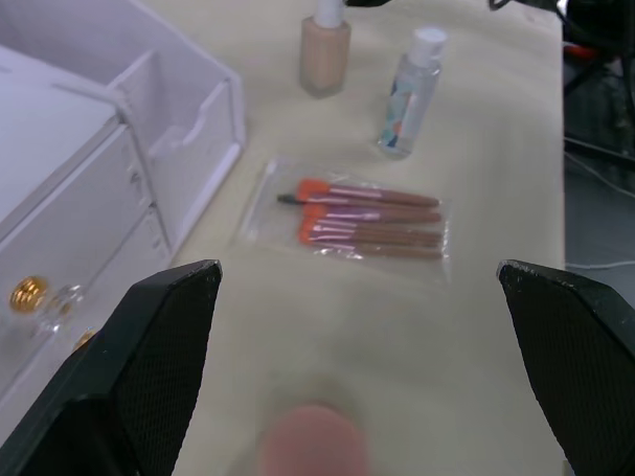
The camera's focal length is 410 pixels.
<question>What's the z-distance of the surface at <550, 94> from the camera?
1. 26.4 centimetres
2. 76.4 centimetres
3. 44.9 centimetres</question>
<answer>3. 44.9 centimetres</answer>
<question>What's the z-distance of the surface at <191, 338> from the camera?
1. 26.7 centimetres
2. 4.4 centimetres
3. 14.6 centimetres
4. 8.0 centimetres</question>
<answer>4. 8.0 centimetres</answer>
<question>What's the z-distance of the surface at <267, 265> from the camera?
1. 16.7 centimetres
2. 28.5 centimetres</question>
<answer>2. 28.5 centimetres</answer>
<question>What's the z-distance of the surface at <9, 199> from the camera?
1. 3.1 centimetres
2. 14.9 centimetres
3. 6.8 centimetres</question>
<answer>2. 14.9 centimetres</answer>
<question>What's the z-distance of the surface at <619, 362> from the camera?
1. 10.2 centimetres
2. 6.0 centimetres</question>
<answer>2. 6.0 centimetres</answer>
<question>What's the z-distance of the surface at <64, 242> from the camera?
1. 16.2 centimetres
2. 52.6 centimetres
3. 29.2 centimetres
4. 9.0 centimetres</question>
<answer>1. 16.2 centimetres</answer>
